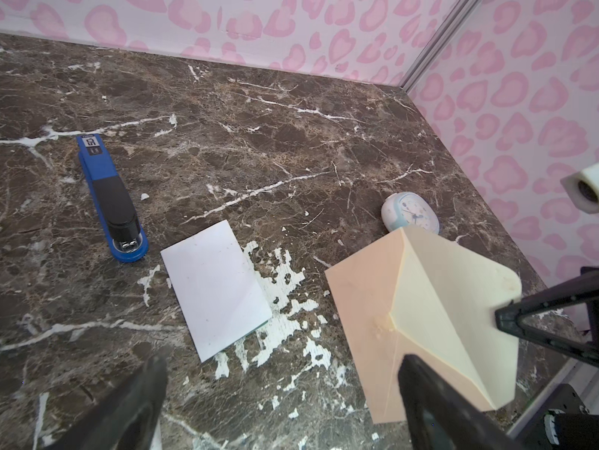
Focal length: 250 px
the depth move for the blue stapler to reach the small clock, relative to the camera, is farther
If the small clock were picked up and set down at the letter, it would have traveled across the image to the left.
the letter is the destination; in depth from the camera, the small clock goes closer
